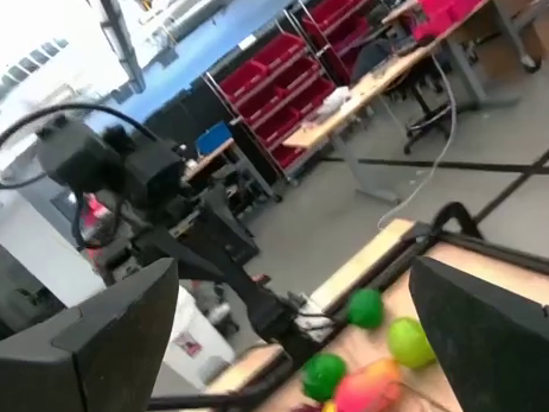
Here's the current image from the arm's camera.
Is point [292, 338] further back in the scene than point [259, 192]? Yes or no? no
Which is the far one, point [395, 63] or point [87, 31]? point [87, 31]
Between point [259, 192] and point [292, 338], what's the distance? approx. 413 cm
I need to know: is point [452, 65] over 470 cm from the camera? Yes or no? no
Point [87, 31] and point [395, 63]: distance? approx. 304 cm
